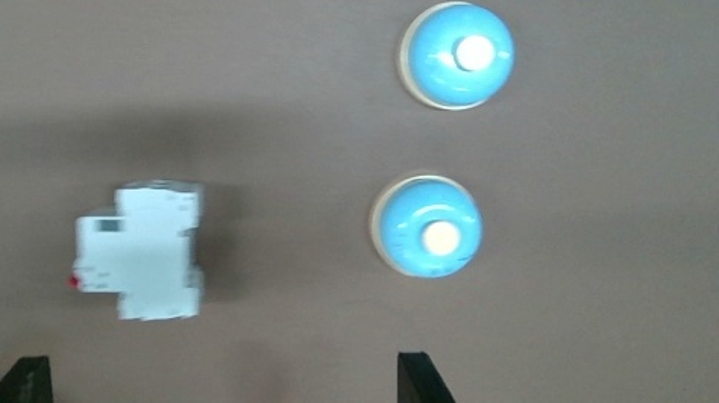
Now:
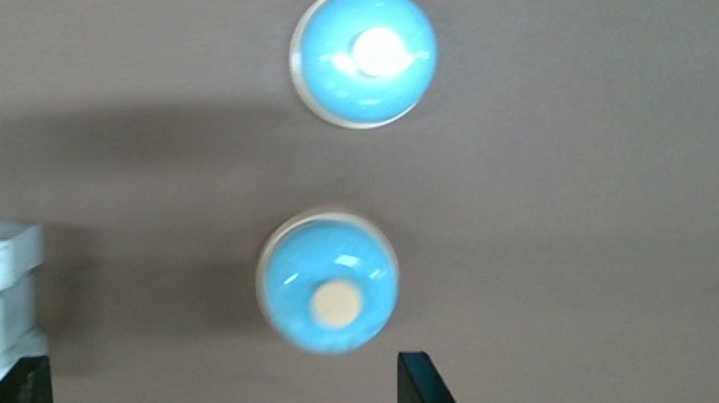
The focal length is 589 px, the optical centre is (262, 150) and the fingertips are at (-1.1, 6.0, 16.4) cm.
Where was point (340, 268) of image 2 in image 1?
[440, 214]
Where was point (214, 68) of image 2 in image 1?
[340, 64]
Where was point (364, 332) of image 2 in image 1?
[458, 261]
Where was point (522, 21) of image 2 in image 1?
[574, 30]
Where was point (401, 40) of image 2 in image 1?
[491, 44]
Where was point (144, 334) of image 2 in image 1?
[282, 268]
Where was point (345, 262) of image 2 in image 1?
[443, 209]
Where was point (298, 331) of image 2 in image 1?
[406, 261]
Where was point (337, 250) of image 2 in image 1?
[436, 201]
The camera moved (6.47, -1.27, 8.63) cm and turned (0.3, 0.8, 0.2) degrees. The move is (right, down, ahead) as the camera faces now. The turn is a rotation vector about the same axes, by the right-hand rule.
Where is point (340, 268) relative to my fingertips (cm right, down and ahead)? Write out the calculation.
Same point in image 1: (440, 214)
Lens distortion: small
Without the rotation = (440, 214) rotated by (-0.3, -0.8, -0.2) degrees = (431, 216)
Disparity in x = 431 - 340 = 91 px
Pixels from centre = 431 - 262 = 169 px
Depth = (focal length · move right - pixels from centre · move ahead) / disparity = (589 · 6.47 - 169 · 8.63) / 91 = (3810.83 - 1458.47) / 91 = 2352.36 / 91 = 25.9 cm
Right of the camera = (x - centre x) · depth / focal length = (340 - 262) · 25.9 / 589 = 3.4 cm
Down from the camera = (y - centre y) · depth / focal length = (268 - 150) · 25.9 / 589 = 5.2 cm
From the fingertips = (right, down, depth) - fingertips = (3.4, 5.2, 25.9) - (-1.1, 6.0, 16.4) = (4.5, -0.8, 9.5) cm
Between the fingers? no
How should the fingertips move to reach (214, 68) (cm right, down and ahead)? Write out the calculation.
Same point in image 1: (340, 64)
Lens distortion: small
Without the rotation = (340, 64) rotated by (-0.3, -0.8, -0.2) degrees = (331, 67)
Disparity in x = 331 - 214 = 117 px
Pixels from centre = 331 - 262 = 69 px
Depth = (focal length · move right - pixels from centre · move ahead) / disparity = (589 · 6.47 - 69 · 8.63) / 117 = (3810.83 - 595.47) / 117 = 3215.36 / 117 = 27.5 cm
Right of the camera = (x - centre x) · depth / focal length = (214 - 262) · 27.5 / 589 = -2.2 cm
Down from the camera = (y - centre y) · depth / focal length = (68 - 150) · 27.5 / 589 = -3.8 cm
From the fingertips = (right, down, depth) - fingertips = (-2.2, -3.8, 27.5) - (-1.1, 6.0, 16.4) = (-1.1, -9.8, 11.1) cm
Between the fingers? no
